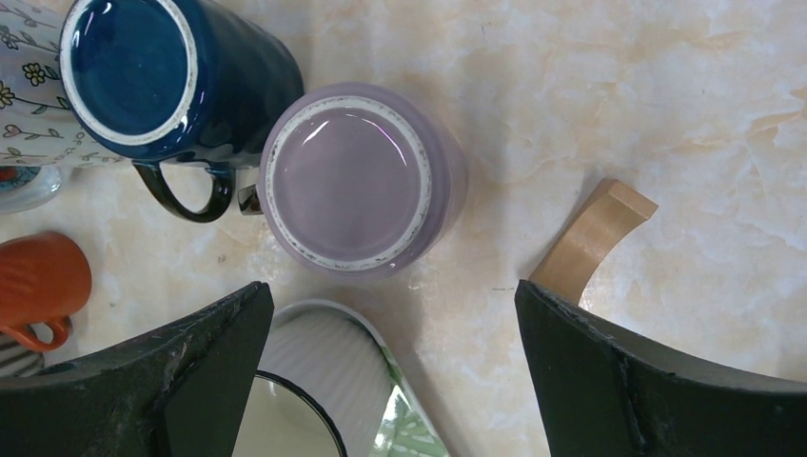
Relative to the leaf-print tray seen at [407, 437], is the orange mug seen at [46, 278] on the left or the right in the image?
a) right b) left

b)

To drag the orange mug seen at [46, 278] across to the leaf-print tray seen at [407, 437], does it go up or down in the image?
a) up b) down

b)

